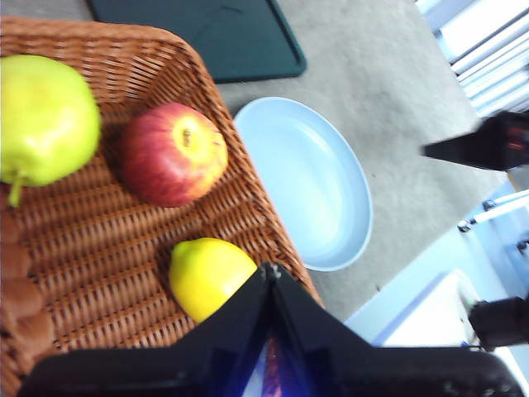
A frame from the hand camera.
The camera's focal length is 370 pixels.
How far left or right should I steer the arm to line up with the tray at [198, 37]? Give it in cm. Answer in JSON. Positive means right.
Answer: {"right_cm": -7.9}
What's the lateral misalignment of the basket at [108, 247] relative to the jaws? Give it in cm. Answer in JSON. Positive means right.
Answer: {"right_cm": -11.5}
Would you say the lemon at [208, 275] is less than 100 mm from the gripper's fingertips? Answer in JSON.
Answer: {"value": false}
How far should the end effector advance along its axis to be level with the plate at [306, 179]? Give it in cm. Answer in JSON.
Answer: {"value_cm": 30.4}
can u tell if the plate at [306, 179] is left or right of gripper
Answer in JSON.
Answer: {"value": "right"}
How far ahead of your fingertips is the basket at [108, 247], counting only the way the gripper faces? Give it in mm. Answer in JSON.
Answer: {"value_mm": 125}
